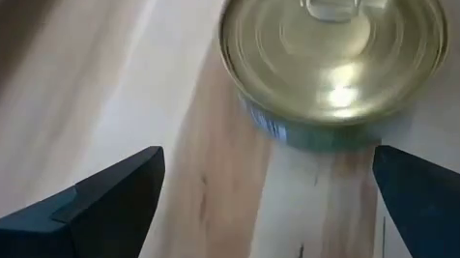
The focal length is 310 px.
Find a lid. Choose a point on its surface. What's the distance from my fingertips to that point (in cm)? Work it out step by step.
Where the fingertips would meet: pixel (273, 161), depth ~ 11.0 cm
Lid: pixel (333, 26), depth ~ 11.8 cm
Ahead = object depth - fingertip depth = 11.8 - 11.0 = 0.8 cm
Right of the fingertips ~ 2.4 cm
Down from the fingertips ~ -5.0 cm
Total distance = sqrt(ahead**2 + right**2 + down**2) = sqrt(0.8**2 + 2.4**2 + (-5.0)**2) = 5.6 cm
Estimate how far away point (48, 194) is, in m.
0.147
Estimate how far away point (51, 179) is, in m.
0.150
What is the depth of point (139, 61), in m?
0.171
